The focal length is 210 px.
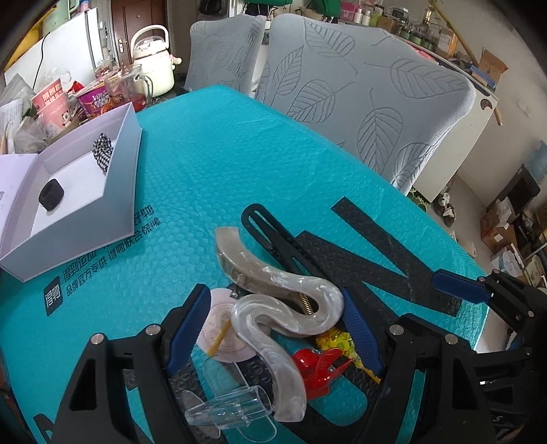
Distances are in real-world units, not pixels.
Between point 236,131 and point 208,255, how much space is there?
7.15 inches

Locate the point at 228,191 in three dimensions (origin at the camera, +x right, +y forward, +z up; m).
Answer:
(-0.044, 0.205, 0.040)

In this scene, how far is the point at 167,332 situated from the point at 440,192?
1.773 m

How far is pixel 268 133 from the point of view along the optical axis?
259 millimetres

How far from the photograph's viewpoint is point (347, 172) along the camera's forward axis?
22.4cm

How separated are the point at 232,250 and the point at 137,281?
0.099 meters

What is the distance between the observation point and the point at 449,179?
102.0cm

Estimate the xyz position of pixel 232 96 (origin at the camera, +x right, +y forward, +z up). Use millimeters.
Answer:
(-72, 317, 242)

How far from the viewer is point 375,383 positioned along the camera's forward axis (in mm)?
115

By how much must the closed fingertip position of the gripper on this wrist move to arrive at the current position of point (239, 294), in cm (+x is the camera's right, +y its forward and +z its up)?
(-2.3, 1.1, -1.0)

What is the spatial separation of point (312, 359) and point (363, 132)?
370mm

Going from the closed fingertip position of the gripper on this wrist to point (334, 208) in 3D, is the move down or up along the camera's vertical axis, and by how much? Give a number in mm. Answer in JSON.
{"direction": "up", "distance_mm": 57}

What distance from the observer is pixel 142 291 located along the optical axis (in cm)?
14.4

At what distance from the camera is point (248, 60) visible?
1.543 ft

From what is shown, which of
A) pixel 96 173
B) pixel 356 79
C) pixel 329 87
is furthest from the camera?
pixel 329 87

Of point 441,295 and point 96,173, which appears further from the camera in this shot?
point 96,173

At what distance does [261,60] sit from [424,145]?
1.704ft

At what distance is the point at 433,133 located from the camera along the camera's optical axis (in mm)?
243

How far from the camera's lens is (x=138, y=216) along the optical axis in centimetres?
18.4

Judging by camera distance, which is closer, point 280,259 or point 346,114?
point 280,259

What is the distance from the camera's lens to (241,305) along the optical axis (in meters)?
0.104

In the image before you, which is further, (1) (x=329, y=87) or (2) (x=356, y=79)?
(1) (x=329, y=87)

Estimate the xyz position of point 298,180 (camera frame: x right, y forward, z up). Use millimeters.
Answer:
(29, 219, 54)

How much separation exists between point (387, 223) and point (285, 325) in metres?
0.152

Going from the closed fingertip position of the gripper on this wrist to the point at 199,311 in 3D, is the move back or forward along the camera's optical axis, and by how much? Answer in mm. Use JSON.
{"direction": "back", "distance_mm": 35}

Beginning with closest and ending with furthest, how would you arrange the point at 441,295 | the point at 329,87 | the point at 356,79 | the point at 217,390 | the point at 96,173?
the point at 217,390 < the point at 441,295 < the point at 96,173 < the point at 356,79 < the point at 329,87

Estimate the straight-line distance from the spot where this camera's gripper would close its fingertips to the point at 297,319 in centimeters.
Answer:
3.1
